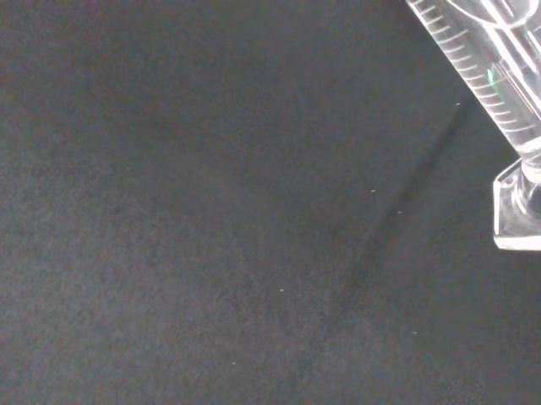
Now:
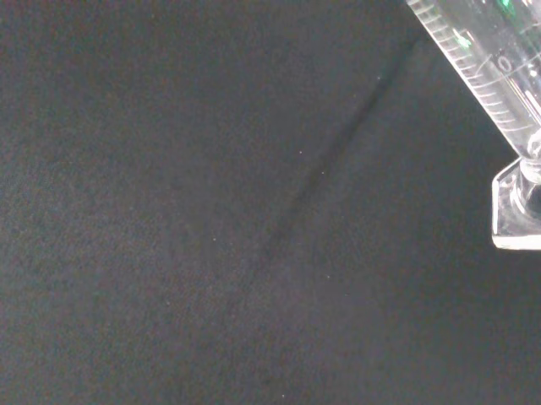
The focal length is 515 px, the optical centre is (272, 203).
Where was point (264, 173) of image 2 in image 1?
[332, 216]
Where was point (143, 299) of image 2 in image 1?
[207, 358]
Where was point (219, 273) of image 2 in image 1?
[288, 329]
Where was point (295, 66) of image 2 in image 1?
[361, 100]
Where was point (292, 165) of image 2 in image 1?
[364, 206]
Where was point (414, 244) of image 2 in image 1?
[515, 292]
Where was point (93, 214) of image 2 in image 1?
[155, 266]
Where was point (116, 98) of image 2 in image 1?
[176, 145]
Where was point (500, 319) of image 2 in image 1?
out of view
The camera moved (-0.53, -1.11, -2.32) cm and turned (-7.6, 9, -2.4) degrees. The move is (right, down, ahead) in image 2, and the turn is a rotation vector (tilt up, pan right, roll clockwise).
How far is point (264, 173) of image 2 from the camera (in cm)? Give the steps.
In image 1: (332, 216)
Lens distortion: small
Corrected for the turn = (332, 216) rotated by (7.6, -9, 2.4) degrees = (252, 148)
Shift in y = 148 − 173 = -25 px
Pixels from centre = 148 − 203 = -55 px
Depth = (focal length × move down − pixels from centre × move ahead) / shift = (515 × (-1.11) − (-55) × (-2.32)) / (-25) = (-571.65 − 127.6) / (-25) = -699.25 / (-25) = 28.0 cm
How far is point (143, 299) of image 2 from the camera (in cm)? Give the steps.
In image 1: (207, 358)
Lens distortion: small
Corrected for the turn = (207, 358) rotated by (7.6, -9, 2.4) degrees = (121, 285)
Shift in x = 121 − 143 = -22 px
Pixels from centre = 121 − 272 = -151 px
Depth = (focal length × move right − pixels from centre × move ahead) / shift = (515 × (-0.53) − (-151) × (-2.32)) / (-22) = (-272.95 − 350.32) / (-22) = -623.27 / (-22) = 28.3 cm
